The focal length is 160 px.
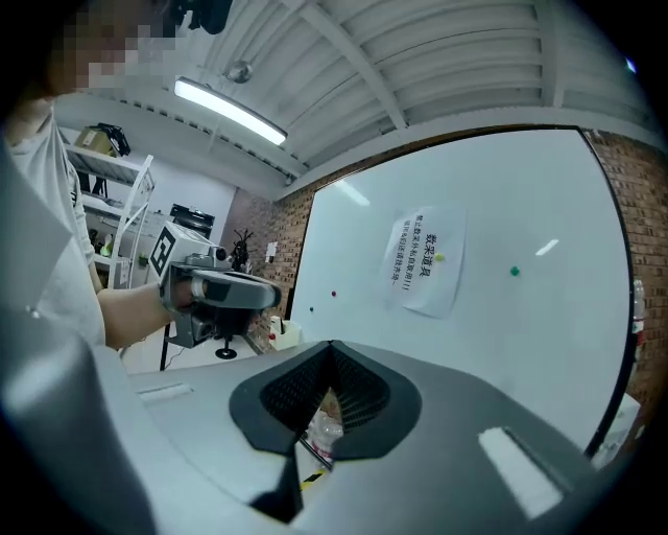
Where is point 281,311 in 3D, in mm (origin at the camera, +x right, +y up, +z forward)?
(-613, -548, 1750)

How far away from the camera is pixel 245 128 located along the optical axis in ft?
4.793

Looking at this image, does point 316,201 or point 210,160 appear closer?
point 316,201

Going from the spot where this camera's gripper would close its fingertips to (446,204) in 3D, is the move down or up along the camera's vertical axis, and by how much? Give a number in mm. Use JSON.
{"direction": "up", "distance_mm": 223}

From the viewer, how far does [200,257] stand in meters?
0.172

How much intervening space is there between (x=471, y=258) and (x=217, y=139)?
297.7 centimetres

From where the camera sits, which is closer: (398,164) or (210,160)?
(398,164)

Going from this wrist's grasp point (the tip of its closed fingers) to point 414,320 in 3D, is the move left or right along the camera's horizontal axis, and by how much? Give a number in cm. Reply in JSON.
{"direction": "right", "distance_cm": 22.0}

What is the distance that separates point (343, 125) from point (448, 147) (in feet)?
5.308

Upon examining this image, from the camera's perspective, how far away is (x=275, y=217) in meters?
2.437

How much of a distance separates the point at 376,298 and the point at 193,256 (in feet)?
1.480

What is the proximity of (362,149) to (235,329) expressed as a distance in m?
1.896

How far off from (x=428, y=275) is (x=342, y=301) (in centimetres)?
30.0

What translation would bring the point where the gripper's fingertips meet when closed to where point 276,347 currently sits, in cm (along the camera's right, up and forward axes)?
(-24.5, -30.7, 51.5)

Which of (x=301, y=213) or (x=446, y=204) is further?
(x=301, y=213)

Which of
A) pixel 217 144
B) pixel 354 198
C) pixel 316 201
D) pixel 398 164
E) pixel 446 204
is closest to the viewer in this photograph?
pixel 446 204

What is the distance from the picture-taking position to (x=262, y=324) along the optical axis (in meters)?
1.973

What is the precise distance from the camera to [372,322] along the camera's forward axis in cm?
46.3

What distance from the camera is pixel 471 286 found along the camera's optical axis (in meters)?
0.298

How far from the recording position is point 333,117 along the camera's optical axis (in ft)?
4.418

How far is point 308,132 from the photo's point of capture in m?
1.580

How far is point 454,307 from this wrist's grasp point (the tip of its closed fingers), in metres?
0.365

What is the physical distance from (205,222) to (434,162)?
6.179 m

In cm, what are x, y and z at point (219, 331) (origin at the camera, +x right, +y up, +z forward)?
(-16.3, -9.5, 18.7)

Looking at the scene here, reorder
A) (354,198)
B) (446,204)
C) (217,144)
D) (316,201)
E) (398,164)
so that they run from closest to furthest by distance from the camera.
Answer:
(446,204)
(398,164)
(354,198)
(316,201)
(217,144)

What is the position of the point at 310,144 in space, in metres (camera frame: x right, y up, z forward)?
(-0.308, 1.592, 1.785)

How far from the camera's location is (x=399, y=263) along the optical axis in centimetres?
44.0
